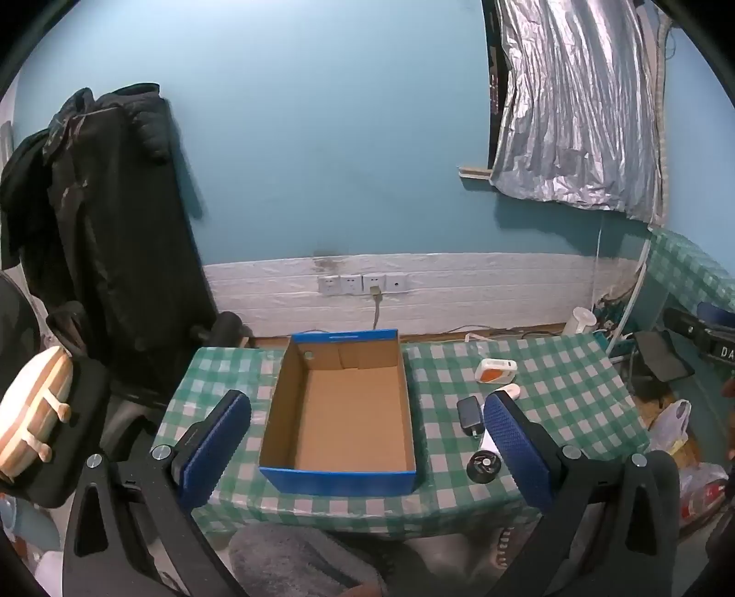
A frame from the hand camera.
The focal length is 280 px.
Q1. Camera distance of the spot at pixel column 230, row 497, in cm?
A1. about 39 cm

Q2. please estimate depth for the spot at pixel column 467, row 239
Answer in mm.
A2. about 981 mm

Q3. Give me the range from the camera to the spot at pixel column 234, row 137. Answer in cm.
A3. about 75 cm

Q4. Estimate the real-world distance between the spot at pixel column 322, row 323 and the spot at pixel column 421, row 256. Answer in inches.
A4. about 20 in

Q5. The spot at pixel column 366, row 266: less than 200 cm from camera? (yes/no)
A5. yes

